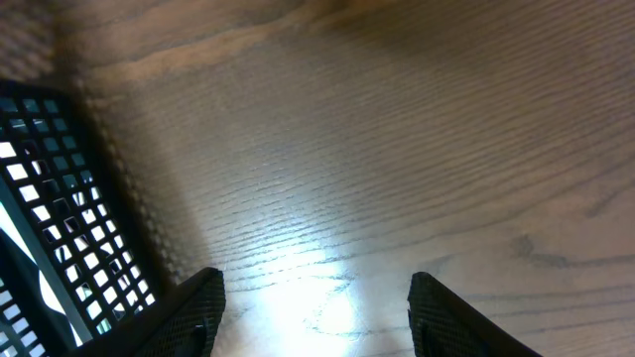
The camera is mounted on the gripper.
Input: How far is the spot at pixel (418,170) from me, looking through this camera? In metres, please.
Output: 0.225 m.
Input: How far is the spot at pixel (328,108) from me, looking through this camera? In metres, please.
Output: 0.219 m.
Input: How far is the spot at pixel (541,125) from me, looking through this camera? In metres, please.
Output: 0.214 m.
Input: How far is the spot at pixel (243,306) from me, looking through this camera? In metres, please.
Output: 0.257 m.
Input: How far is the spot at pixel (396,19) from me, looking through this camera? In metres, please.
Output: 0.204 m.
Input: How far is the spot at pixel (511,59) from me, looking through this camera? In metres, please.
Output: 0.206 m.
